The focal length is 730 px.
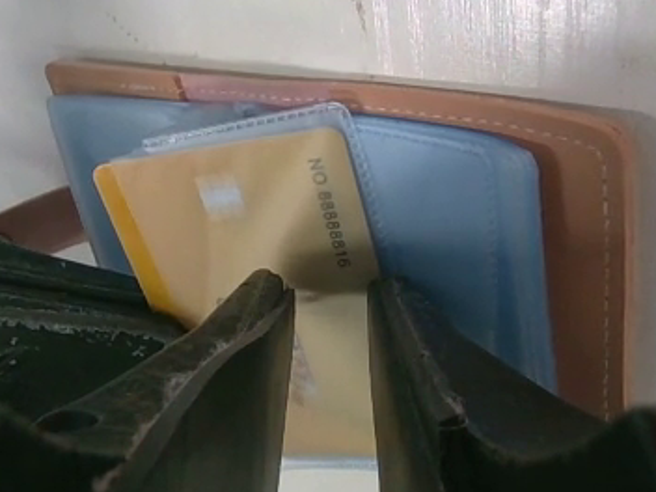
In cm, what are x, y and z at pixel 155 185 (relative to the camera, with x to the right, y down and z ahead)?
(-3.7, -1.3, 15.6)

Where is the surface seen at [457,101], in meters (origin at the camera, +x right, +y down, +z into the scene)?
(0.021, -0.024, 0.118)

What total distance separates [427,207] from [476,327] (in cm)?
2.5

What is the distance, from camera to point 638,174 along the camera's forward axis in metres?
0.106

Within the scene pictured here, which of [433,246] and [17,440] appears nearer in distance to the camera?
[17,440]

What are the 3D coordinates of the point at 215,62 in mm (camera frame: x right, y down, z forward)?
(-24, -40, 156)

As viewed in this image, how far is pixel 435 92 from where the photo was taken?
12.0 cm

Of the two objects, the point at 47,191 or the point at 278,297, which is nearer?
the point at 278,297

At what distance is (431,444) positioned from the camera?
0.217 ft

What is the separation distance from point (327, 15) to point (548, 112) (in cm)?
4.5

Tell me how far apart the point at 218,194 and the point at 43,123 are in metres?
0.097

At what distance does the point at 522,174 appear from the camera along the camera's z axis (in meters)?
0.113

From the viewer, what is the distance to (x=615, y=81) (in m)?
0.101

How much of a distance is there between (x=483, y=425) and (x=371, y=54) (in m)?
0.076

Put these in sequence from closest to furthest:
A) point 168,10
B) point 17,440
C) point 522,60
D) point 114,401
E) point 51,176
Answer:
point 17,440, point 114,401, point 522,60, point 168,10, point 51,176

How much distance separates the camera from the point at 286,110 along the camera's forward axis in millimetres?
143

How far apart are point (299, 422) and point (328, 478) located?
0.041 m

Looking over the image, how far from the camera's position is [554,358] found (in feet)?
0.429

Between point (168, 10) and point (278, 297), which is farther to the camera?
point (168, 10)

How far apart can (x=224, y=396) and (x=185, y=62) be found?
0.099m

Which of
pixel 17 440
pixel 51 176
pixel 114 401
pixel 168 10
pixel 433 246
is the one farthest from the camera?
pixel 51 176

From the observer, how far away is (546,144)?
11.0 centimetres

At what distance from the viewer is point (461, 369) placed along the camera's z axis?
0.298 feet
